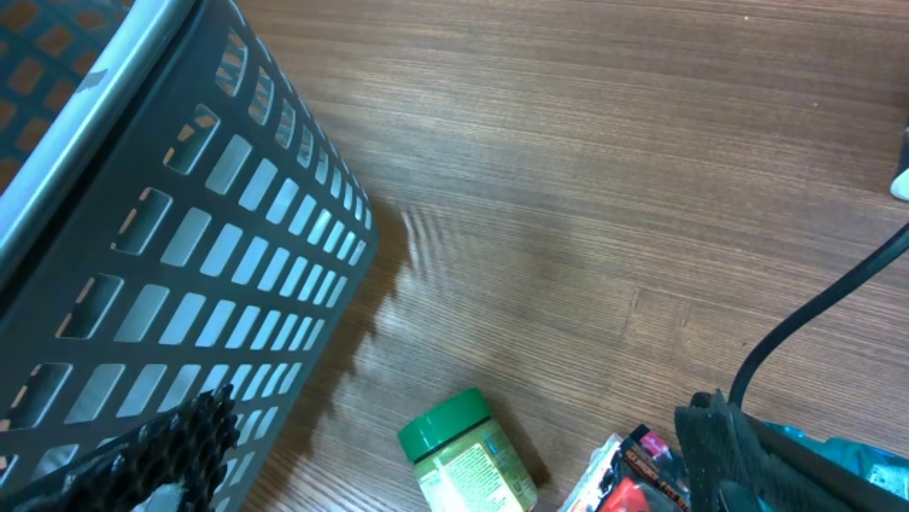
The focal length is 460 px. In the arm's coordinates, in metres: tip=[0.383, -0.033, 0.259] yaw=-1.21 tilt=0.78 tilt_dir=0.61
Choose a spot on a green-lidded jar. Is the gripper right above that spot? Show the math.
Green-lidded jar: at (469, 468)
Going straight down, the gripper lands at: (535, 404)
Offset right in the image: about -0.038 m
Offset up in the image: about -0.038 m
Image right, in the arm's axes = (cos(yaw), sin(yaw)) = (cos(-1.21), sin(-1.21)) = (0.353, -0.936)
Image up, in the arm's axes = (-sin(yaw), cos(yaw)) = (0.936, 0.353)
Move = offset right * image right + offset up * image up = -0.038 * (0.353, -0.936) + (-0.038) * (0.936, 0.353) = (-0.049, 0.022) m
Target = tip + move = (0.383, -0.033) + (-0.049, 0.022) = (0.334, -0.011) m
Distance to move = sqrt((-0.049)^2 + 0.022^2) = 0.054 m
Lined up (within 0.02 m)? 0.054 >= 0.02, so no
